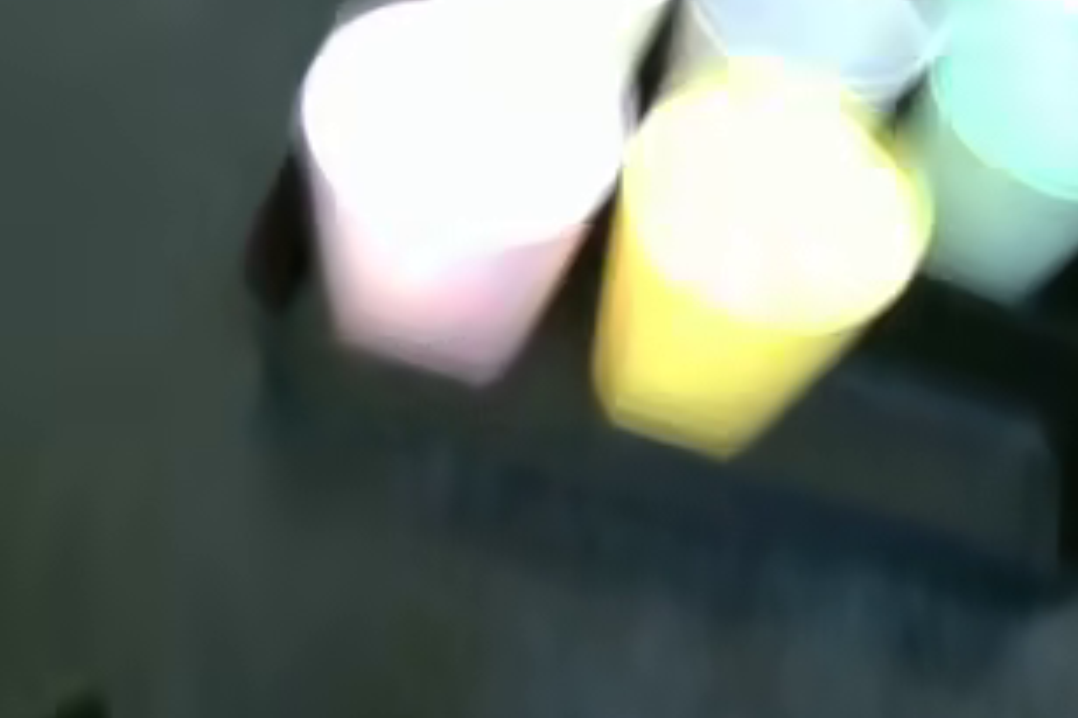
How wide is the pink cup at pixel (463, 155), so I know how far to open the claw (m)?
Looks like 0.07 meters.
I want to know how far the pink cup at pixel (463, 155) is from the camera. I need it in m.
About 0.30 meters.
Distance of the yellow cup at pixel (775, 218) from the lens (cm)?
It's about 30 centimeters away.
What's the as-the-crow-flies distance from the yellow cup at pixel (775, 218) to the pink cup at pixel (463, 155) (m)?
approx 0.08 meters
